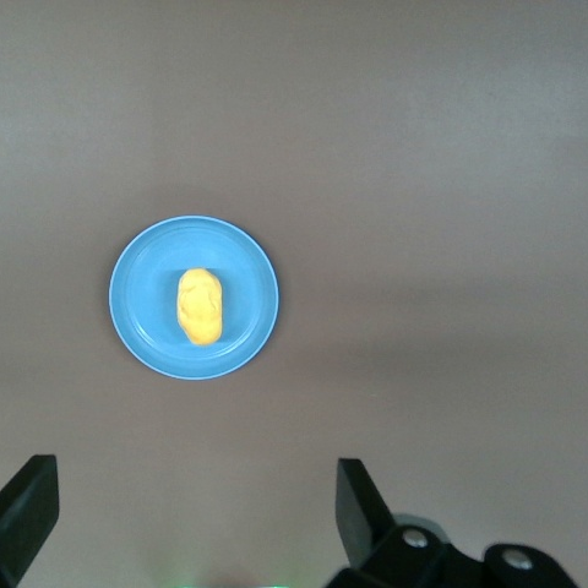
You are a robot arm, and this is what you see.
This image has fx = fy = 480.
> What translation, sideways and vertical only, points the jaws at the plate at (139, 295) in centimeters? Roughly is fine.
Left: 10 cm; up: 1 cm.
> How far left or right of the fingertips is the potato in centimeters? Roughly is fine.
Left: 2 cm.
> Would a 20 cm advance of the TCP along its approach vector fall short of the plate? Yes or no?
Yes.
